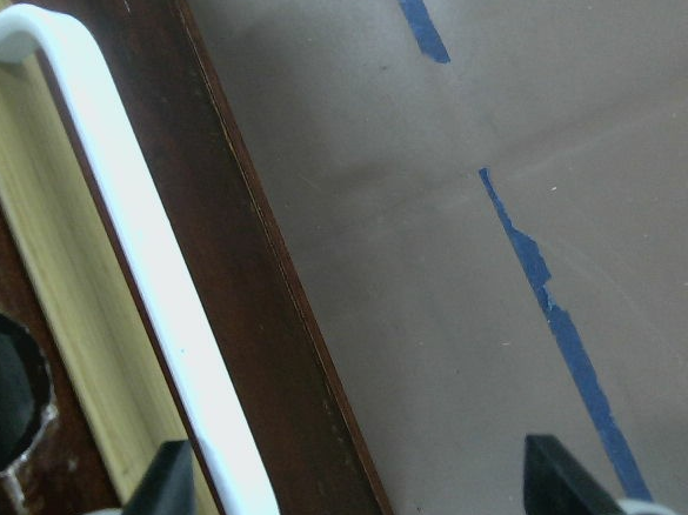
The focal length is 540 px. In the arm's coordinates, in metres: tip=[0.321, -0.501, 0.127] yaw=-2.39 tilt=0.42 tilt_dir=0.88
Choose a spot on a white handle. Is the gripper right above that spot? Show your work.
White handle: at (9, 37)
Going straight down, the gripper lands at: (443, 332)
Gap right in the image ≈ -0.082 m
Gap up in the image ≈ 0.119 m
Image right, in the arm's axes = (cos(yaw), sin(yaw)) = (cos(-2.39), sin(-2.39)) = (-0.731, -0.683)
Image up, in the arm's axes = (-sin(yaw), cos(yaw)) = (0.683, -0.731)
Move = gap right · image right + gap up · image up = -0.082 · (-0.731, -0.683) + 0.119 · (0.683, -0.731) = (0.141, -0.031) m
New position = tip + move = (0.321, -0.501) + (0.141, -0.031) = (0.462, -0.532) m
Distance to move = √(0.141² + (-0.031)²) = 0.144 m
Lined up (within 0.02 m)? 0.144 ≥ 0.02, so no
